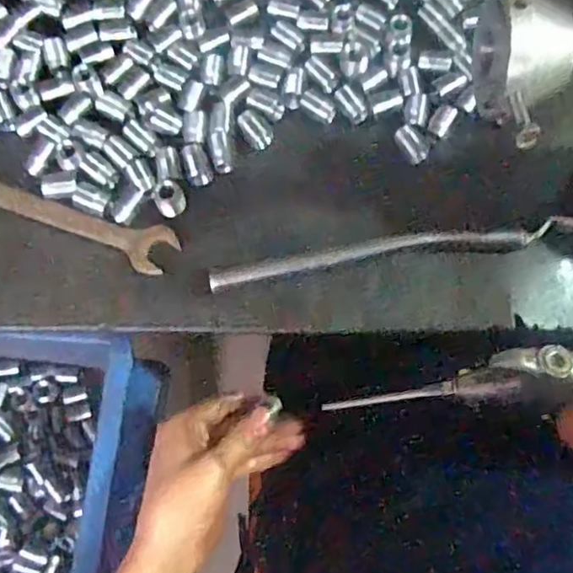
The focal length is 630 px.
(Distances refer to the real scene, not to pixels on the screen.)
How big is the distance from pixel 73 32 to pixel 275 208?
0.20 meters

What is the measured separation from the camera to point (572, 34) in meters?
0.25

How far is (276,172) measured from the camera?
0.42 metres

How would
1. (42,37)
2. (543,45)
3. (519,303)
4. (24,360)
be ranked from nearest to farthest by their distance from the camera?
(543,45) → (519,303) → (42,37) → (24,360)

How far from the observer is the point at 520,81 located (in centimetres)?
24.5

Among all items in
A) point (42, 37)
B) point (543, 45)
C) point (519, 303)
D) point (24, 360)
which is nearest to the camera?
point (543, 45)

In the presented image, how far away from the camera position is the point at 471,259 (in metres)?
0.41

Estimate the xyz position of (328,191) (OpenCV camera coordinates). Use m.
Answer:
(0.028, -0.064, 0.419)

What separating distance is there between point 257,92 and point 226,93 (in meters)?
0.02

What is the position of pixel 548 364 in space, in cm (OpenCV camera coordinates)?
(12.7, 3.8, 30.3)

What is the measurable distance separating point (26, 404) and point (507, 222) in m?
0.46

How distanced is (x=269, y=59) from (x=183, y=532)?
0.32 metres

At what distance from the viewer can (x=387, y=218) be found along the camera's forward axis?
1.358ft

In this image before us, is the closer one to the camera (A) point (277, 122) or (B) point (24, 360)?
(A) point (277, 122)

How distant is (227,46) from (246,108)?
51 mm

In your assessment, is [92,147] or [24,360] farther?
[24,360]

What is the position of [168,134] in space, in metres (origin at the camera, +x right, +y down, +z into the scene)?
(-0.080, -0.103, 0.421)

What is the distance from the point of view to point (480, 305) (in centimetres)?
40.2

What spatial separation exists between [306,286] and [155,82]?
0.582 feet

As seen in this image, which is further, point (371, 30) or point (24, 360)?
point (24, 360)

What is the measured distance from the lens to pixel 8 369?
609 mm

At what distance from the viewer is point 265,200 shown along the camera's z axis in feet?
1.37

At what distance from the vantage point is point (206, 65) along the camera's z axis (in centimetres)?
43.5
